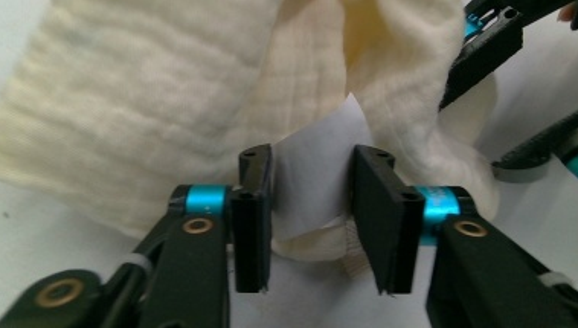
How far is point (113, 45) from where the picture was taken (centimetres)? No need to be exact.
~9 cm

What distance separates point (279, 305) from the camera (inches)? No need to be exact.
~4 in

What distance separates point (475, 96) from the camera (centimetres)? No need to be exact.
~15 cm

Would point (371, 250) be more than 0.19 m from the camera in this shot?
no

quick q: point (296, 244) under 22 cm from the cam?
yes

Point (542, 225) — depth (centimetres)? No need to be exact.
~13 cm

